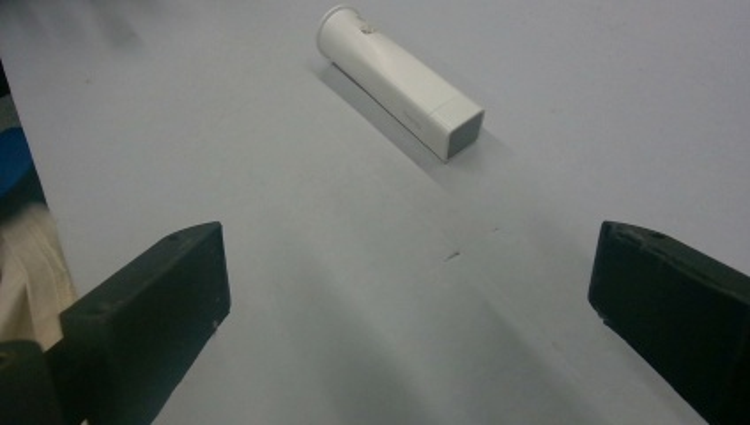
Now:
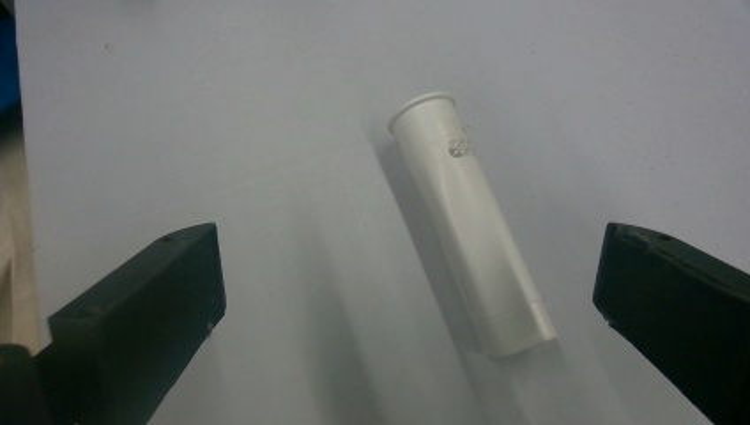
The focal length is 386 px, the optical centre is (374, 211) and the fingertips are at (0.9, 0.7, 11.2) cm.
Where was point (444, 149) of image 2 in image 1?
[357, 32]
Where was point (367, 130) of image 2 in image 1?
[306, 66]
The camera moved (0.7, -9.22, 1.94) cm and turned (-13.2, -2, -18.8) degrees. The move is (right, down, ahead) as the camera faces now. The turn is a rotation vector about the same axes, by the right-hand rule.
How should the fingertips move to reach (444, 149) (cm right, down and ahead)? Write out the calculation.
In image 1: (357, 32)
Lens distortion: small
Without the rotation = (357, 32) rotated by (13.2, 2, 18.8) degrees = (452, -83)
Shift in y = -83 - 149 = -232 px
Pixels from centre = -83 - 211 = -294 px
Depth = (focal length × move down - pixels from centre × move ahead) / shift = (386 × (-9.22) - (-294) × 1.94) / (-232) = (-3558.92 - (-570.36)) / (-232) = -2988.56 / (-232) = 12.9 cm
Right of the camera = (x - centre x) × depth / focal length = (444 - 374) × 12.9 / 386 = 2.3 cm
Down from the camera = (y - centre y) × depth / focal length = (149 - 211) × 12.9 / 386 = -2.1 cm
Offset = (right, down, depth) - fingertips = (2.3, -2.1, 12.9) - (0.9, 0.7, 11.2) = (1.4, -2.8, 1.7) cm
Would the fingertips close on that exact spot? no
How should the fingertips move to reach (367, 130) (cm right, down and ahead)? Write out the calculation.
In image 1: (306, 66)
Lens distortion: small
Without the rotation = (306, 66) rotated by (13.2, 2, 18.8) degrees = (384, -60)
Shift in y = -60 - 130 = -190 px
Pixels from centre = -60 - 211 = -271 px
Depth = (focal length × move down - pixels from centre × move ahead) / shift = (386 × (-9.22) - (-271) × 1.94) / (-190) = (-3558.92 - (-525.74)) / (-190) = -3033.18 / (-190) = 16.0 cm
Right of the camera = (x - centre x) × depth / focal length = (367 - 374) × 16.0 / 386 = -0.3 cm
Down from the camera = (y - centre y) × depth / focal length = (130 - 211) × 16.0 / 386 = -3.4 cm
Offset = (right, down, depth) - fingertips = (-0.3, -3.4, 16.0) - (0.9, 0.7, 11.2) = (-1.2, -4.1, 4.8) cm
Would the fingertips close on that exact spot? no
